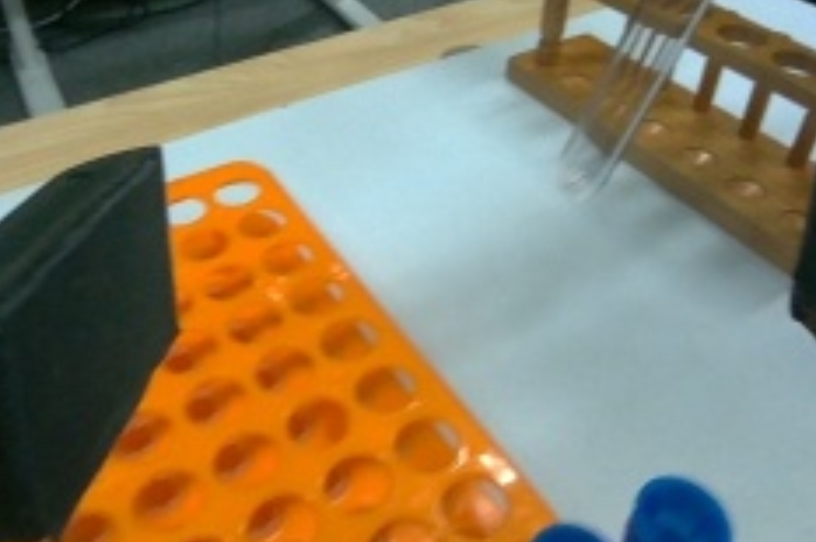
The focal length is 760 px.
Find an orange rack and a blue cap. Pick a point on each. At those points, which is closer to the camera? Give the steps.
Orange rack: pixel (306, 466), depth ~ 20.7 cm
Blue cap: pixel (677, 533), depth ~ 12.6 cm
Comparison: 12.6 < 20.7
Closer to the camera: blue cap
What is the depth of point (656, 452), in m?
0.27
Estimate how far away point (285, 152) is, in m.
0.41
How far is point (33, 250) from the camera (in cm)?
6.9
